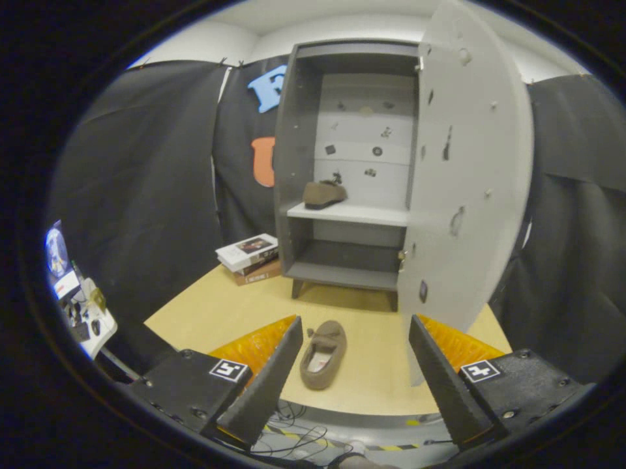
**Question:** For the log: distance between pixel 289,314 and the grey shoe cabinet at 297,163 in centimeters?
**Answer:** 55.1 centimeters.

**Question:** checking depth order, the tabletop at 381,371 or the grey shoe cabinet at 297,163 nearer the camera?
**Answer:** The tabletop.

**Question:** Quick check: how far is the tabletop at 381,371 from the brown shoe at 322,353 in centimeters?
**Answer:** 15.7 centimeters.

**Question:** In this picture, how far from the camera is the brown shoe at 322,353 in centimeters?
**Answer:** 43.0 centimeters.

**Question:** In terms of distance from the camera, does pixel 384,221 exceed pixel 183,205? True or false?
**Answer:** False.

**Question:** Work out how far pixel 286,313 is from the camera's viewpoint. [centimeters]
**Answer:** 65.1 centimeters.

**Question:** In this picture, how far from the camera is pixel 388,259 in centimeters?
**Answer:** 71.1 centimeters.

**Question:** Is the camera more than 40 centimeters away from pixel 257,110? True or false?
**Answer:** True.

